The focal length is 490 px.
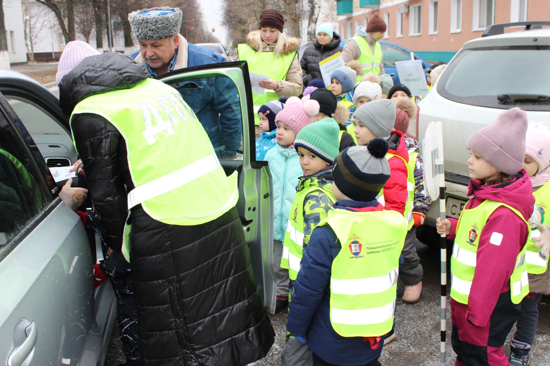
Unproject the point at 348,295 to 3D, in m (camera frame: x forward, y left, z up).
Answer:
(2.04, -0.31, -0.47)

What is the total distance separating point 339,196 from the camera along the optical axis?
219 cm

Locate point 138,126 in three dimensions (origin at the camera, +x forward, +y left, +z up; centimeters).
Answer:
(191, 53, 22)

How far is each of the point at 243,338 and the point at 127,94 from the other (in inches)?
45.5

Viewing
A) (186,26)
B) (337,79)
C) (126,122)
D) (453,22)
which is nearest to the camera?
(126,122)

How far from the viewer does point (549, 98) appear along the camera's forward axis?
3484mm

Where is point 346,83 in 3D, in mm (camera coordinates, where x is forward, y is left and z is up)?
(5451, -791, 1108)

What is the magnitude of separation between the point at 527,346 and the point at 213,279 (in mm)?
2021

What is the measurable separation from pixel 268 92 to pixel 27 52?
187ft

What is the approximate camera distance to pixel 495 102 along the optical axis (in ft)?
12.2

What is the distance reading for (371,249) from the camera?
6.74ft

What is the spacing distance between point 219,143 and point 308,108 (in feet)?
2.72

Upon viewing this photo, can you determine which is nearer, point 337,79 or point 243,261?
point 243,261

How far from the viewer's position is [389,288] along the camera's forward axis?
2139 millimetres

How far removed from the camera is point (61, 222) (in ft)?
7.03

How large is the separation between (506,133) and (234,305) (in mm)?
1540

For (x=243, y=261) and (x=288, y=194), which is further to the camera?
(x=288, y=194)

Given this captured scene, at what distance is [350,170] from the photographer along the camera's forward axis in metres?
2.09

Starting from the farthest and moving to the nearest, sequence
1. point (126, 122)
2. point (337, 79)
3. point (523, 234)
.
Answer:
point (337, 79)
point (523, 234)
point (126, 122)

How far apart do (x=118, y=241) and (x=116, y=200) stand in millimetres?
220

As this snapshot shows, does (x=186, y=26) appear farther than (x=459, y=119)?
Yes

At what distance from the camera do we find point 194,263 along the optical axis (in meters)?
2.01

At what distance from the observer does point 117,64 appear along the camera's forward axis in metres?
2.04
